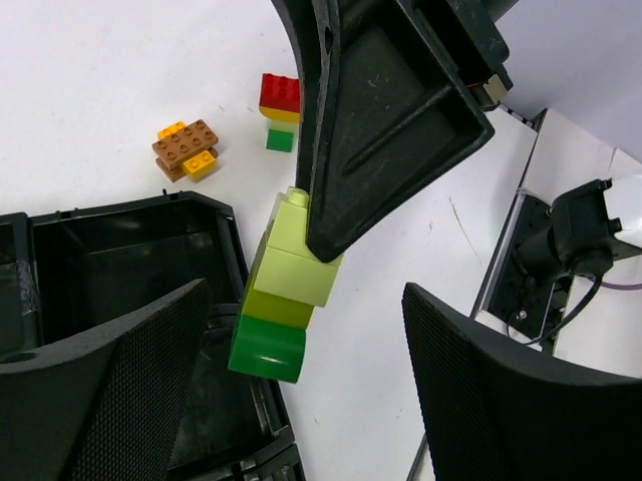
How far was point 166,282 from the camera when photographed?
0.404 metres

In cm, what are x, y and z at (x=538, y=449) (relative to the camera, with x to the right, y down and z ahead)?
(3.4, 3.2, 6.1)

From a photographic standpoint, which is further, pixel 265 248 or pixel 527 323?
pixel 527 323

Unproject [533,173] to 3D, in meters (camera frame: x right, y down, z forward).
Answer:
(0.318, -0.103, 0.581)

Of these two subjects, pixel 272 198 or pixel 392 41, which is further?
pixel 272 198

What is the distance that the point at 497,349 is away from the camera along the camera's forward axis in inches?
3.35

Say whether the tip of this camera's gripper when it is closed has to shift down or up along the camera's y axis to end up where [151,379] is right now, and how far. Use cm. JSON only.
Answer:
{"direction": "down", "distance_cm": 1.8}

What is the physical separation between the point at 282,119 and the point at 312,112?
0.329 meters

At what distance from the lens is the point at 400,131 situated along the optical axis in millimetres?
146

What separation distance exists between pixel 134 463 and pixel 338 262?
96 mm

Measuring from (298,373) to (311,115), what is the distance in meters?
0.103

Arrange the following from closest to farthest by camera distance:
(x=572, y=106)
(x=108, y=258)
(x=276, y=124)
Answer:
(x=108, y=258) < (x=276, y=124) < (x=572, y=106)

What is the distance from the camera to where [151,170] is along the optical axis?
0.447 meters

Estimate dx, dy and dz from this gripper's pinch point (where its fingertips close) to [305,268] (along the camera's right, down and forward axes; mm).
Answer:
(0, -8, 8)

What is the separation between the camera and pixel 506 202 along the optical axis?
55.8cm

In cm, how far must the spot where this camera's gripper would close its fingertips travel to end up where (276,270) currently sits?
1.5

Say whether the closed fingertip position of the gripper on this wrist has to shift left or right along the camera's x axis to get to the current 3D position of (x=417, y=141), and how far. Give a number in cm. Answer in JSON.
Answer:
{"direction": "right", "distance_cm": 4.3}

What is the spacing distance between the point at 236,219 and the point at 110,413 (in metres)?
0.376

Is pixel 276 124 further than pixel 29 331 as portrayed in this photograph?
Yes

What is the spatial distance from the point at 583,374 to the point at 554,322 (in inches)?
20.21

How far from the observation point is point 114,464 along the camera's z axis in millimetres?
85

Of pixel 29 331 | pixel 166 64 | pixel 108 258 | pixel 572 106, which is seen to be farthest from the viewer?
pixel 572 106

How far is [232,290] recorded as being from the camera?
0.379 meters

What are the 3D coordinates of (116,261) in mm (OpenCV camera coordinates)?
(-207, 18, 398)

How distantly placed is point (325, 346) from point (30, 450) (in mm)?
370

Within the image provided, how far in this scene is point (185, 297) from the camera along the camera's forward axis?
0.416 feet

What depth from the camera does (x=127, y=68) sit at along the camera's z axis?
0.488m
